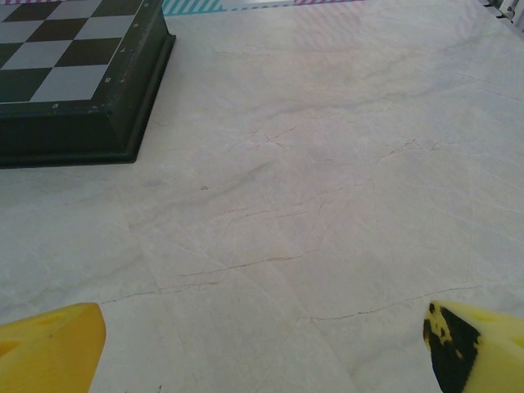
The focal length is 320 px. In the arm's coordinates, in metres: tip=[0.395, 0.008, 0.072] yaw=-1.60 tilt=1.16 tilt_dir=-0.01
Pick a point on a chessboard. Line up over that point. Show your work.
Chessboard: pixel (74, 82)
Spot straight below the gripper: (268, 368)
Error right in the picture ≈ -0.125 m
Error up in the picture ≈ 0.163 m
Picture right, in the arm's axes = (cos(yaw), sin(yaw)) = (cos(-1.60), sin(-1.60)) = (-0.029, -1.000)
Picture up, in the arm's axes = (-sin(yaw), cos(yaw)) = (1.000, -0.029)
Move = error right × picture right + error up × picture up = -0.125 × (-0.029, -1.000) + 0.163 × (1.000, -0.029) = (0.167, 0.120) m
Goal = tip + move = (0.395, 0.008) + (0.167, 0.120) = (0.562, 0.128) m
Distance to move = √(0.167² + 0.120²) = 0.206 m
Lined up already (within 0.02 m)? 0.206 ≥ 0.02, so no
